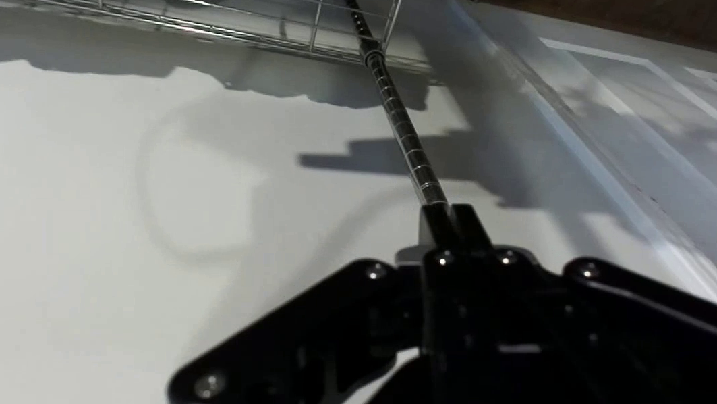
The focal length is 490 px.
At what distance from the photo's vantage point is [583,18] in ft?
4.61

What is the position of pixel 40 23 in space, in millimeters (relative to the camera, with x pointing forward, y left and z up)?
(582, 374, 209)

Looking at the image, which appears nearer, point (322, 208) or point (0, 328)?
point (0, 328)

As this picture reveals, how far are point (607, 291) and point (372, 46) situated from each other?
2.109 ft

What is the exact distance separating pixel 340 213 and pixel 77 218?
0.21 meters

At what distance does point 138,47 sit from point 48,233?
1.081 ft

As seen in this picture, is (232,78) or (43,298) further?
(232,78)

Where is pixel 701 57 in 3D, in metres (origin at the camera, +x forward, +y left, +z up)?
(1.370, -0.959, 0.405)

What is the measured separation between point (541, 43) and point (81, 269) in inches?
40.71

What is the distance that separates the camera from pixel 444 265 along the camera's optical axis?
12.5 centimetres

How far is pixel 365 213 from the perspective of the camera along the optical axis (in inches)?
18.09

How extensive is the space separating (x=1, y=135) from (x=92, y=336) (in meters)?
0.23

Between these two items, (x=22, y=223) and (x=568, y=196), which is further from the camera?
(x=568, y=196)

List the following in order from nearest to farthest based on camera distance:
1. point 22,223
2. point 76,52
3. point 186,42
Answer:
point 22,223 → point 76,52 → point 186,42

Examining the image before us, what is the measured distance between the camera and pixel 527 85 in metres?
0.80

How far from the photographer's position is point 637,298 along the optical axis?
0.11m

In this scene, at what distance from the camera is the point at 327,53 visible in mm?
709

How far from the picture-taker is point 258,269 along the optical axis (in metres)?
0.38

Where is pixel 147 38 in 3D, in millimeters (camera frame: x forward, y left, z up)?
(627, 268, 208)

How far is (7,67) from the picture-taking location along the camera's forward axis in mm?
497

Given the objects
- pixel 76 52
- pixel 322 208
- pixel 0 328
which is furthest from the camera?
pixel 76 52

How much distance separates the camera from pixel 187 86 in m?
0.56

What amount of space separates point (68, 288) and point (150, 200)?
0.331 feet
